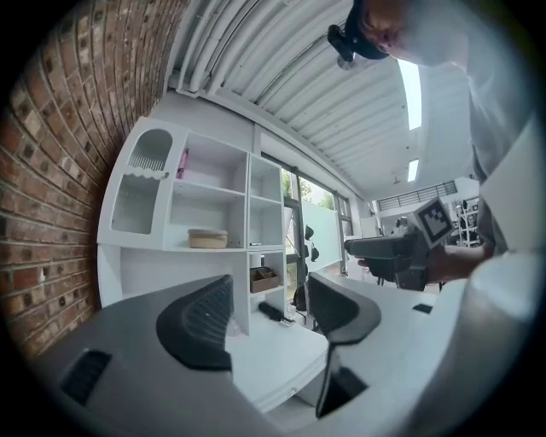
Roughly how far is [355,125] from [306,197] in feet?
4.941

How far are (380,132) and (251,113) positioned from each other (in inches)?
81.94

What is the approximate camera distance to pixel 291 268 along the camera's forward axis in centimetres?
180.8

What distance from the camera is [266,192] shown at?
107.0 centimetres

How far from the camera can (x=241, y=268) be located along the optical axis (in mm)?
712

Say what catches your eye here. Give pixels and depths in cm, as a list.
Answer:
- tissue pack (209,239): 60.0 cm

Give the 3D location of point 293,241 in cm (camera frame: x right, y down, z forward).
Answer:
(30.4, 38.8, 189.6)

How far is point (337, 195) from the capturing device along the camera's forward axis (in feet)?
11.097

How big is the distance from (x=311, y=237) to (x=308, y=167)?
1.276 meters

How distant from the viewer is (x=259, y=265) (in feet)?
3.464

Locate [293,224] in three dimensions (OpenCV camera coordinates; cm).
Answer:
(32.7, 13.5, 197.4)

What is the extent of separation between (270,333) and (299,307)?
0.818 meters

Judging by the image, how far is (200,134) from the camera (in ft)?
1.980

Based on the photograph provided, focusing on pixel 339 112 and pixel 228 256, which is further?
pixel 339 112

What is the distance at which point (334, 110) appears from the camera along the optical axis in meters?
1.318

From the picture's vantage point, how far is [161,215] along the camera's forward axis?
43.6cm

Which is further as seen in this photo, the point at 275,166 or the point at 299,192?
the point at 299,192

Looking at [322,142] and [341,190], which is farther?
[341,190]
